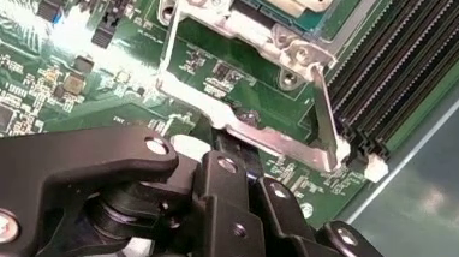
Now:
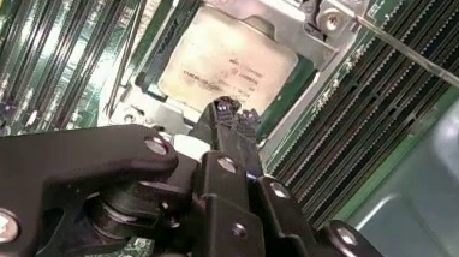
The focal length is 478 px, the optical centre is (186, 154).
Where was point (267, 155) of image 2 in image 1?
[337, 48]
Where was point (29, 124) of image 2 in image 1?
[86, 1]
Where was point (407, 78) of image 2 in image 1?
out of view
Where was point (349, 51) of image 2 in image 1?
out of view
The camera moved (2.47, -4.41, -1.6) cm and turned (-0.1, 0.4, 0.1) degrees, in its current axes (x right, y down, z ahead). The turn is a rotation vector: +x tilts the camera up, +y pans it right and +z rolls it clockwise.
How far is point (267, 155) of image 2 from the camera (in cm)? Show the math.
Match in image 1: (337, 48)
Lens distortion: small
Without the rotation = (337, 48) rotated by (0.1, -0.4, -0.1) degrees = (333, 47)
Shift in y = 47 - 155 = -108 px
Pixels from centre = 47 - 154 = -107 px
Depth = (focal length * move down - pixels from centre * move ahead) / shift = (478 * (-4.41) - (-107) * (-1.6)) / (-108) = (-2107.98 - 171.2) / (-108) = -2279.18 / (-108) = 21.1 cm
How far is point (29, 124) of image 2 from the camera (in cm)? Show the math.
Match in image 1: (86, 1)
Lens distortion: small
Without the rotation = (86, 1) rotated by (0.1, -0.4, -0.1) degrees = (82, 0)
Shift in y = 0 - 124 = -124 px
Pixels from centre = 0 - 154 = -154 px
Depth = (focal length * move down - pixels from centre * move ahead) / shift = (478 * (-4.41) - (-154) * (-1.6)) / (-124) = (-2107.98 - 246.4) / (-124) = -2354.38 / (-124) = 19.0 cm
